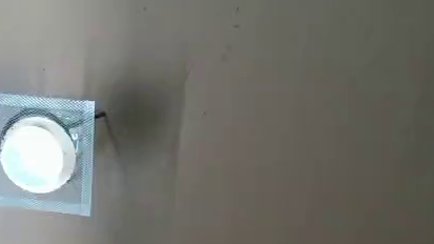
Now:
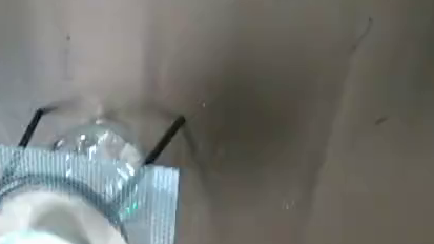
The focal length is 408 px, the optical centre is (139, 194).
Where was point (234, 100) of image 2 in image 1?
[132, 106]
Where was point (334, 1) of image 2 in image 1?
[176, 58]
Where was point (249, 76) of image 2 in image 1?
[139, 93]
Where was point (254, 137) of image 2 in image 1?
[143, 126]
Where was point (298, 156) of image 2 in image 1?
[167, 138]
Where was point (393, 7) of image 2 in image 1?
[202, 63]
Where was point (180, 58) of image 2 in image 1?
[103, 83]
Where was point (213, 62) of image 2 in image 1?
[121, 86]
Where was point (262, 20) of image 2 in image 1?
[143, 66]
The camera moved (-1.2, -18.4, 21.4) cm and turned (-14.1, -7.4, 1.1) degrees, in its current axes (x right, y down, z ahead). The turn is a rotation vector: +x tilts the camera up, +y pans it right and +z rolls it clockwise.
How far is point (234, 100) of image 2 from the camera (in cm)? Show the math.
Match in image 1: (132, 106)
Lens distortion: small
Corrected for the turn = (132, 106) rotated by (14.1, 7.4, -1.1) degrees = (184, -9)
Shift in y = -9 − 100 = -109 px
Pixels from centre = -9 − 194 = -203 px
Depth = (focal length × move down − pixels from centre × move ahead) ÷ shift = (408 × (-18.4) − (-203) × 21.4) ÷ (-109) = (-7507.2 − (-4344.2)) ÷ (-109) = -3163 ÷ (-109) = 29.0 cm
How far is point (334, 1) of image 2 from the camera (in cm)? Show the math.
Match in image 1: (176, 58)
Lens distortion: small
Corrected for the turn = (176, 58) rotated by (14.1, 7.4, -1.1) degrees = (235, -72)
Shift in x = 235 − 334 = -99 px
Pixels from centre = 235 − 139 = 96 px
Depth = (focal length × move right − pixels from centre × move ahead) ÷ shift = (408 × (-1.2) − 96 × 21.4) ÷ (-99) = (-489.6 − 2054.4) ÷ (-99) = -2544 ÷ (-99) = 25.7 cm
